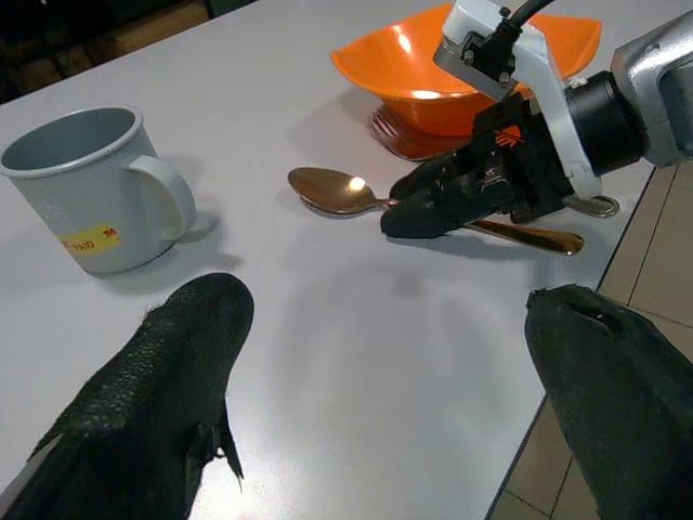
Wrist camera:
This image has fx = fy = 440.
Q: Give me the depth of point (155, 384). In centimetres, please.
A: 6.2 centimetres
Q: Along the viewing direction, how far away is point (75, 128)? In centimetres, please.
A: 25.5 centimetres
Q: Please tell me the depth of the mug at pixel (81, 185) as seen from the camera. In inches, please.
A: 8.5 inches
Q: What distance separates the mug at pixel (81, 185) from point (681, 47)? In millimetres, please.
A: 266 millimetres
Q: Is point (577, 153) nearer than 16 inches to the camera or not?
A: yes
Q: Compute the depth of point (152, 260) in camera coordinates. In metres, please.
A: 0.271 metres
